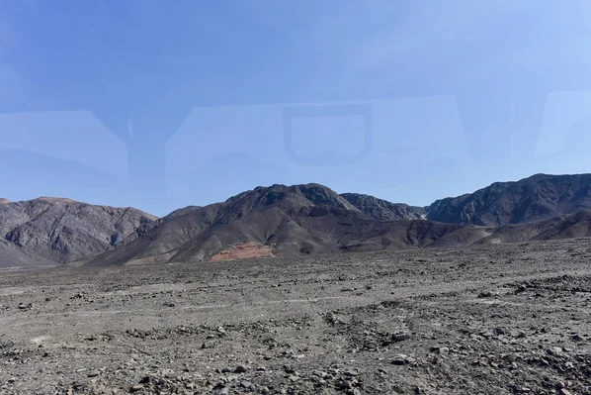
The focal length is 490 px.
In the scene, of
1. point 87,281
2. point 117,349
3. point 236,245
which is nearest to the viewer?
point 117,349

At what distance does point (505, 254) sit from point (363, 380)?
30.2 m

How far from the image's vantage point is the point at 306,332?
10.4 m

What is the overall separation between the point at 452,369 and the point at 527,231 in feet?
267

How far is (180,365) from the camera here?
7.65m

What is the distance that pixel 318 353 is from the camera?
824 centimetres

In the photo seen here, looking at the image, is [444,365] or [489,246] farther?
[489,246]

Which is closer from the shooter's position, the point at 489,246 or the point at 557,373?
the point at 557,373

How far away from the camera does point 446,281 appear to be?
62.2ft

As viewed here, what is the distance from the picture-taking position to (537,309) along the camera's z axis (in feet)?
35.6

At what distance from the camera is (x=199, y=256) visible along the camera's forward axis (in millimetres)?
78050

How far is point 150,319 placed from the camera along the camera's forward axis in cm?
1310

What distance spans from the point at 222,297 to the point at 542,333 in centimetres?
1167

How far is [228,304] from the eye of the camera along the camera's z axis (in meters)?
15.7

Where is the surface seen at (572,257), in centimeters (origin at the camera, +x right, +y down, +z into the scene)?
(1529, 333, 2678)

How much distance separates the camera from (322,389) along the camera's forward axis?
20.1 feet

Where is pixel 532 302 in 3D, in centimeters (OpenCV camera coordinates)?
(589, 261, 1209)

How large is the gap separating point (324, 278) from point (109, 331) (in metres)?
13.1

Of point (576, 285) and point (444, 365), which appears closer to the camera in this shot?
point (444, 365)

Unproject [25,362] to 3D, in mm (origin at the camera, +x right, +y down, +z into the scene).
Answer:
(-4570, 2792, 8207)

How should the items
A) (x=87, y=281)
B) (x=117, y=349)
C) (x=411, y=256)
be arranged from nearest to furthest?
(x=117, y=349), (x=87, y=281), (x=411, y=256)

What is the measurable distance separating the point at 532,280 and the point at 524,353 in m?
11.6

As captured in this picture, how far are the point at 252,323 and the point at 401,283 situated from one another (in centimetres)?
935
